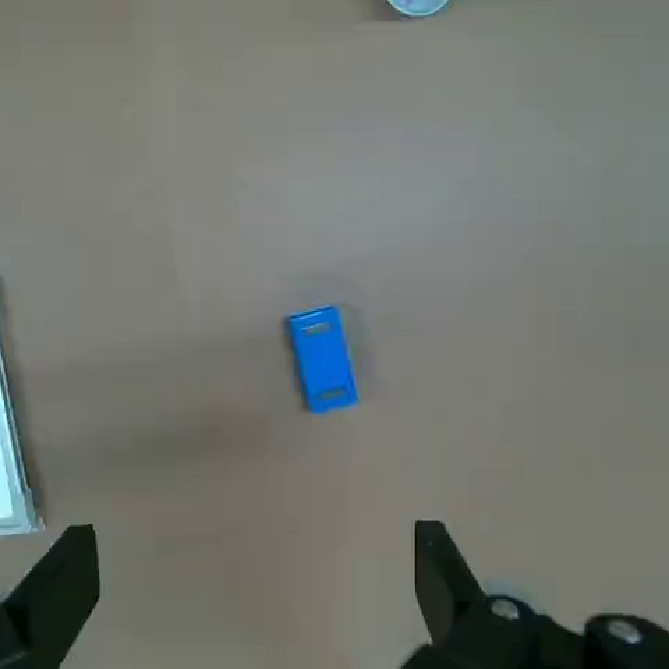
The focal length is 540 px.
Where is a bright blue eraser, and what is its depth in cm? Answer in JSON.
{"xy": [321, 358], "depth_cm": 57.4}
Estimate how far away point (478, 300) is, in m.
0.599
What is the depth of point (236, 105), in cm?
56.7
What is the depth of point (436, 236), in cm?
58.9
